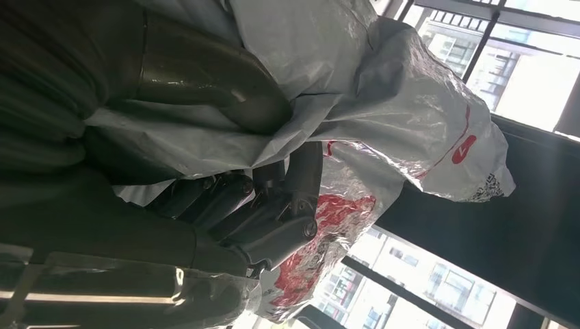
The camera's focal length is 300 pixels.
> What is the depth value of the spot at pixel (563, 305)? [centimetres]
24.6 centimetres, roughly.
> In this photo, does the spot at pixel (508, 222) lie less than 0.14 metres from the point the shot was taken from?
No
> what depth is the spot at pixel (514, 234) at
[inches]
Roughly 10.6 inches from the viewpoint.
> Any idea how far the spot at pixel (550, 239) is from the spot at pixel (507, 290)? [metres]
Estimated: 0.061 metres.
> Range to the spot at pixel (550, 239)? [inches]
I'd say 10.3 inches.
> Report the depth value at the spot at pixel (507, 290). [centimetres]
25.7 centimetres from the camera.
